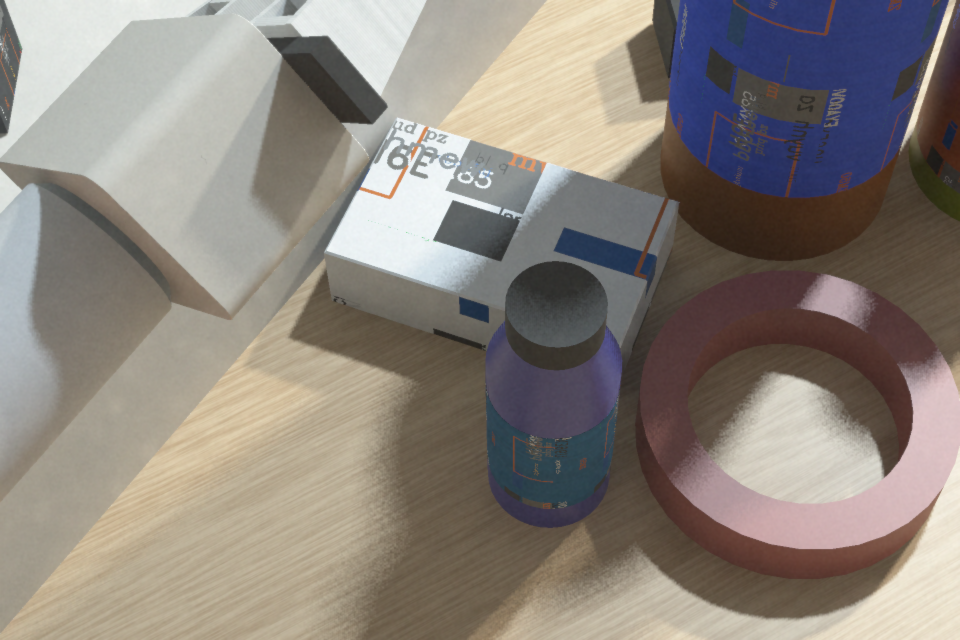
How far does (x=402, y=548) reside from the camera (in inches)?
21.80

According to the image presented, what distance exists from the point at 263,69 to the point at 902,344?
0.304m

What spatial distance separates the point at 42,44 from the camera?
67.3 cm

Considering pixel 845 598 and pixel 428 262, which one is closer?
pixel 845 598

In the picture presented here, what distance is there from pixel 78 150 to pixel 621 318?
26.2 centimetres

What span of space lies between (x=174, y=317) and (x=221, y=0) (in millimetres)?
170

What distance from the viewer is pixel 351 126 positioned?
1.915 ft

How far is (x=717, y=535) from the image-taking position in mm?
538

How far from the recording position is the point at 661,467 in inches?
21.33

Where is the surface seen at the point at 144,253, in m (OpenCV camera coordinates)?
(-0.071, -0.014, 0.347)

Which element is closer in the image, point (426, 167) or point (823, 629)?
point (823, 629)

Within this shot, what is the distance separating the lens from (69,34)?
2.218ft

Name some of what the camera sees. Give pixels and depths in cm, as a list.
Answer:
- box [485,228]: 58.4 cm

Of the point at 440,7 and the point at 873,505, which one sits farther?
the point at 440,7

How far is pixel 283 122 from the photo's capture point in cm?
34.1

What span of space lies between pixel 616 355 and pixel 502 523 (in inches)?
3.53

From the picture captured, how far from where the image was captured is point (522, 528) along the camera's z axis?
0.557 m

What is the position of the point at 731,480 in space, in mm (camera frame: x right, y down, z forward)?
(83, 53, 539)
